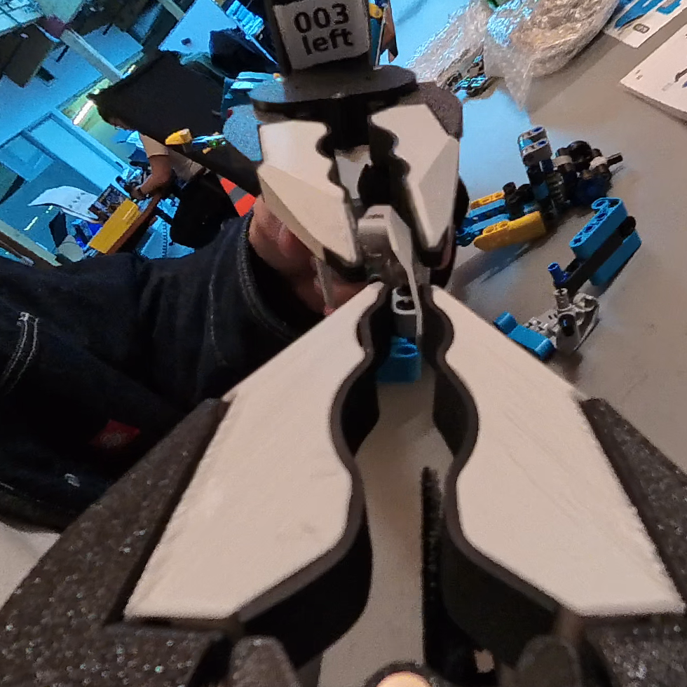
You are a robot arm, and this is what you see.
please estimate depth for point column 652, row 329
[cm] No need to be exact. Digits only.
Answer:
21
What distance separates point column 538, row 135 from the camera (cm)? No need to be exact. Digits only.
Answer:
29
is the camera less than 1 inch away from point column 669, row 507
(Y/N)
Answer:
N
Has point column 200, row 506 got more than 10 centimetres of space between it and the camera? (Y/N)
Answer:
N
